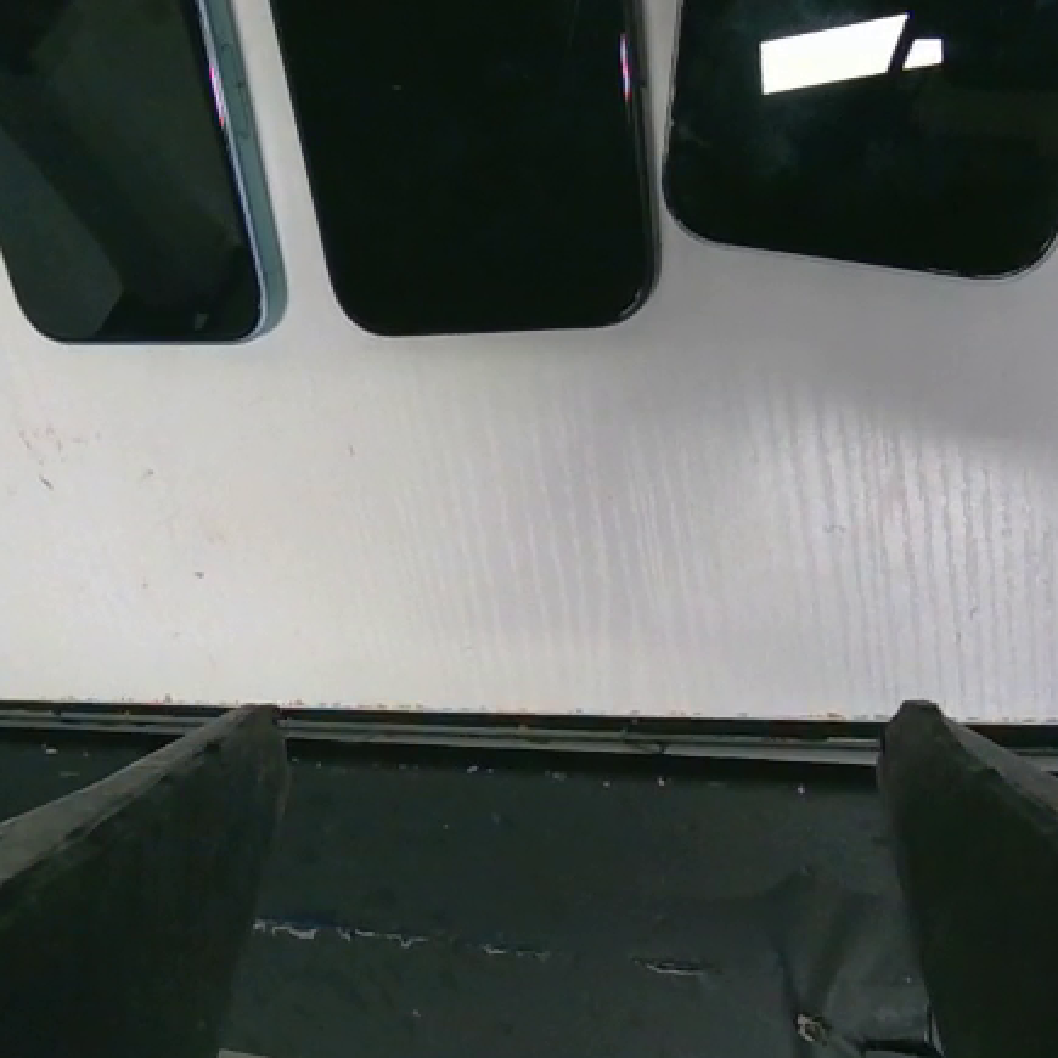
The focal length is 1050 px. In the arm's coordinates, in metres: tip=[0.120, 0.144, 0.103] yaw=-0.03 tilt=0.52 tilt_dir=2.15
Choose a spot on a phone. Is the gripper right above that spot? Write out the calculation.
Phone: pixel (468, 98)
Going straight down, the gripper lands at: (719, 497)
Gap right in the image ≈ -0.050 m
Gap up in the image ≈ 0.079 m
Image right, in the arm's axes = (cos(yaw), sin(yaw)) = (cos(-0.03), sin(-0.03)) = (1.000, -0.030)
Image up, in the arm's axes = (-sin(yaw), cos(yaw)) = (0.030, 1.000)
Move = gap right × image right + gap up × image up = -0.050 × (1.000, -0.030) + 0.079 × (0.030, 1.000) = (-0.048, 0.081) m
Target = tip + move = (0.120, 0.144) + (-0.048, 0.081) = (0.072, 0.225) m
Distance to move = √((-0.048)² + 0.081²) = 0.094 m
Lined up (within 0.02 m)? 0.094 ≥ 0.02, so no
